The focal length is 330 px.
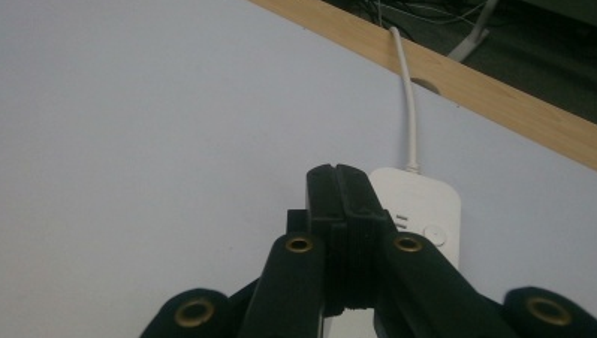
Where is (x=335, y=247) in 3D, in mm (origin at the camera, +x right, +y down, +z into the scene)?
(9, 18, 76)

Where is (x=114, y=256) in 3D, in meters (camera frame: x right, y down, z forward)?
(-0.126, 0.060, 0.222)

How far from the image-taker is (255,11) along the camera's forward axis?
0.409 m

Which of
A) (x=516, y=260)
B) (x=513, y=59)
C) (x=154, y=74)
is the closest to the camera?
(x=516, y=260)

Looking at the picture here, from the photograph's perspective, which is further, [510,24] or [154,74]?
[510,24]

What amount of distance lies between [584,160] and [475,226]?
162 millimetres

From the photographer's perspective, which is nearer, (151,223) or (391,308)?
(391,308)

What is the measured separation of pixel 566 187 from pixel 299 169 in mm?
228

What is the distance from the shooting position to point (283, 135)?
29.2 cm

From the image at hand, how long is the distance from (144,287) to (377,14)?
5.799 feet

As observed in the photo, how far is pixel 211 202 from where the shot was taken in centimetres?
25.0

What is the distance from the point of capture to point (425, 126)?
0.305m

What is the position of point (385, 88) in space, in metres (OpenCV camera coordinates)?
(0.089, -0.082, 0.332)

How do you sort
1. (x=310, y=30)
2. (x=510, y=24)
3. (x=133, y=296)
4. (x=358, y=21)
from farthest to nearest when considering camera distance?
(x=510, y=24)
(x=358, y=21)
(x=310, y=30)
(x=133, y=296)

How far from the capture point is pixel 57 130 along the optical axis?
0.283m

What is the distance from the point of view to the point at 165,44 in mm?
363

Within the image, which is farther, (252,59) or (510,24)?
(510,24)

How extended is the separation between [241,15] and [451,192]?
32.3cm

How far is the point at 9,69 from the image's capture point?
1.071ft

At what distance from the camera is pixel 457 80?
0.370 meters

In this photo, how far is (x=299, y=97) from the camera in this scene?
1.052 feet

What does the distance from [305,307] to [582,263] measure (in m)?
0.282

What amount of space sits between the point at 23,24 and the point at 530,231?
0.551m
